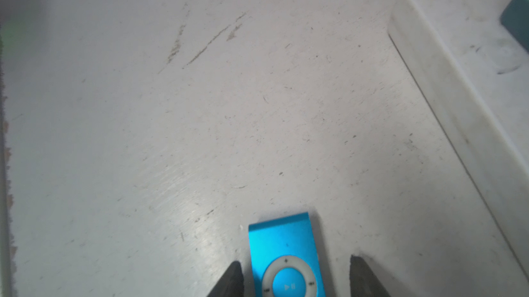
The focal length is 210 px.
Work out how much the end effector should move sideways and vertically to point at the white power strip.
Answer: 9.0 cm right; 6.2 cm up
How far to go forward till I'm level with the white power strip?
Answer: ~2.4 cm
